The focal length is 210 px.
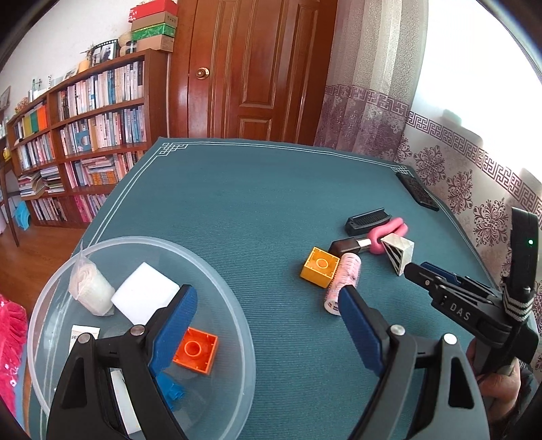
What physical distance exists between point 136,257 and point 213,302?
0.312ft

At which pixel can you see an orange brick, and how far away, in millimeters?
[195,350], 131 millimeters

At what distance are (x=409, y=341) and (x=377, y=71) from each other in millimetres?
677

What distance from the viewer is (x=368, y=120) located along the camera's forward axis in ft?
1.688

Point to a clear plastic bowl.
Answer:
[230,332]

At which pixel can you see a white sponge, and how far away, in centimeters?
(144, 291), 15.0 centimeters

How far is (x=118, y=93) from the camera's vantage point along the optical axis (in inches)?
27.55

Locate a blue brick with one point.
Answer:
[171, 389]

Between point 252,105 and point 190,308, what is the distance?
114.4cm

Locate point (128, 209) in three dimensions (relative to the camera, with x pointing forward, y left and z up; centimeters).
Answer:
(26.8, 21.2, 3.4)

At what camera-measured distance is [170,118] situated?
0.978 metres

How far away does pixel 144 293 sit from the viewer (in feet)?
0.488

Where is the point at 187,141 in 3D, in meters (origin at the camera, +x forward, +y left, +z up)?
(0.479, 0.209, 0.235)

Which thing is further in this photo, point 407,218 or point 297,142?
point 297,142

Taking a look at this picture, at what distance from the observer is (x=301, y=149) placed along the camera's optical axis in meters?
0.502

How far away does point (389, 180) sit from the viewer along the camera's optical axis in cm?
45.4

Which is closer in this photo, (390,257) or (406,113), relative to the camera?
(390,257)

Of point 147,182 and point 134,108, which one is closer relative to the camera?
point 147,182

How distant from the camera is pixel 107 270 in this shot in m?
0.169

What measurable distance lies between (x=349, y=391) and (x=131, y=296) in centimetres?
20.6

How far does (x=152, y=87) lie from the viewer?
2.311ft
